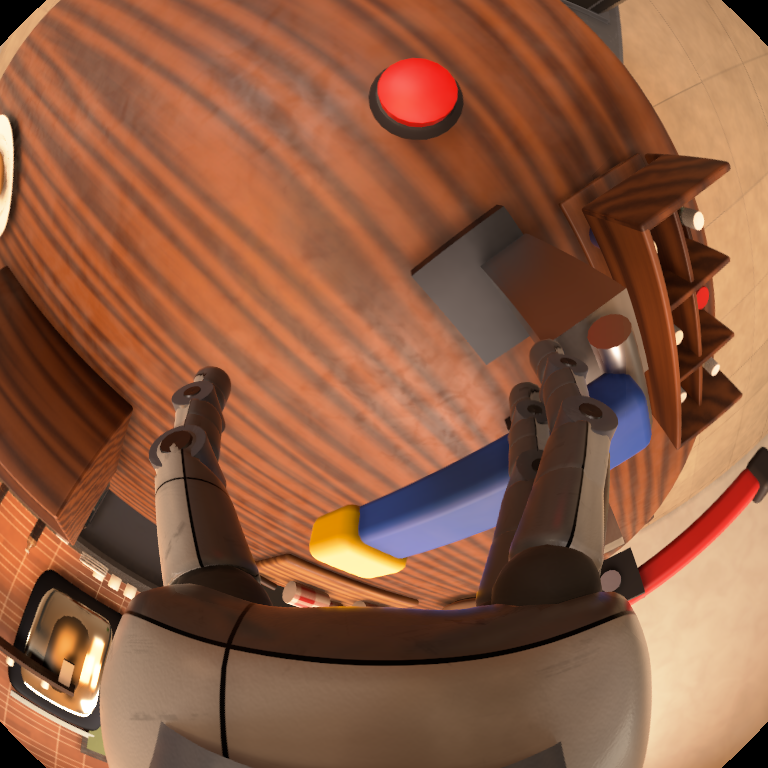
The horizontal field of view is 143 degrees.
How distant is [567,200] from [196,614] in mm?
354

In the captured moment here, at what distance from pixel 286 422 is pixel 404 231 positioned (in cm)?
30.3

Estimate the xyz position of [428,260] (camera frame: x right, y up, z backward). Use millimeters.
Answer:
(42, 116, -272)

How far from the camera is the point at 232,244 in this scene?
27.9 cm

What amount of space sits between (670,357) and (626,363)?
170 millimetres

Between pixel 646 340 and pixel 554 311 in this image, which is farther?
pixel 646 340

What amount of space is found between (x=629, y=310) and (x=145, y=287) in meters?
0.487

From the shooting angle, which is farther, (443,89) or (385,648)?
(443,89)

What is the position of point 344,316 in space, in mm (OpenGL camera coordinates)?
(-43, 73, -328)

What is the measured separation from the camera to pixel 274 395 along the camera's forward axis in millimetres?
400

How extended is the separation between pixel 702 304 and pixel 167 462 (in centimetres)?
43.6

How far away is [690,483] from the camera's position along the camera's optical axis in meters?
1.927

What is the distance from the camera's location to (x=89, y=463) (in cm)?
32.2

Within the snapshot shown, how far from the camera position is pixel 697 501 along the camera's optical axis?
2031mm

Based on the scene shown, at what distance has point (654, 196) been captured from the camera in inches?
5.15

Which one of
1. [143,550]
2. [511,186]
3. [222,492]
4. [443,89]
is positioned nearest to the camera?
[222,492]

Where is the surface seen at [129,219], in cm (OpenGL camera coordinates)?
(-31.4, 20.3, -24.9)

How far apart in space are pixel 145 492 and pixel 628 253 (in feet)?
3.490

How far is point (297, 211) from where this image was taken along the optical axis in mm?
260

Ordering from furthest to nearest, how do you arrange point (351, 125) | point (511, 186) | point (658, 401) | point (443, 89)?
1. point (658, 401)
2. point (511, 186)
3. point (351, 125)
4. point (443, 89)

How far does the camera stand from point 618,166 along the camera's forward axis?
192mm

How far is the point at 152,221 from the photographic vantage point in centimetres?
25.5

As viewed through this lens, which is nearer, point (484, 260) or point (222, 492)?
point (222, 492)
